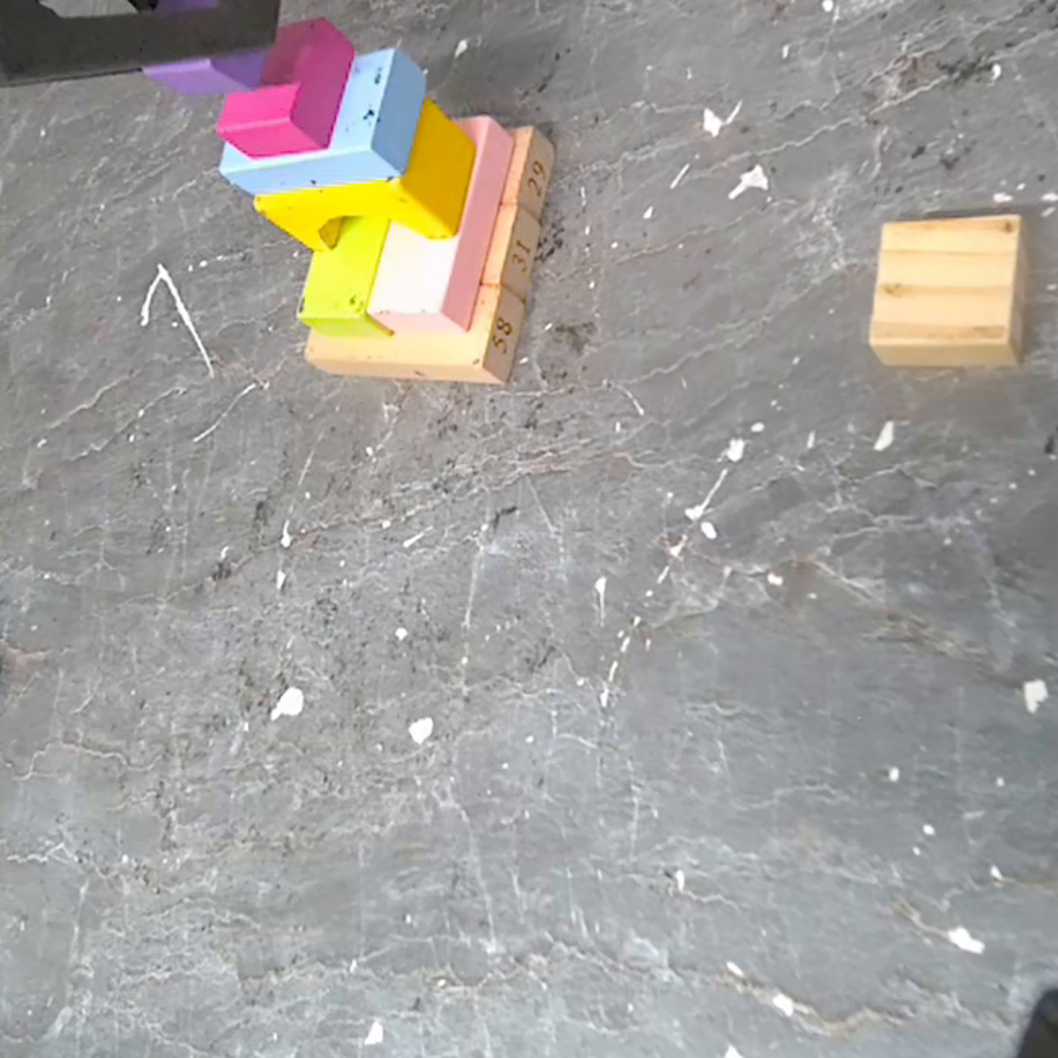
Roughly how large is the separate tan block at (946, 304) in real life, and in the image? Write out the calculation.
Actual size ≈ 3.2 cm
Edge pixels: (946, 219), (946, 365)
Size in the image = 365 - 219 = 146 px
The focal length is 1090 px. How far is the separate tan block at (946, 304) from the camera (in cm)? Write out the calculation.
Distance = focal length * actual size / size in the image = 1090 * 3.2 / 146 = 23.9 cm
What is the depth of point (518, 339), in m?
0.325
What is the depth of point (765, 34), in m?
0.311
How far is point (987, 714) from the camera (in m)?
0.225
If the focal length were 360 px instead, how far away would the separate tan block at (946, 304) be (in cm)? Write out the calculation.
Distance = focal length * actual size / size in the image = 360 * 3.2 / 146 = 7.9 cm
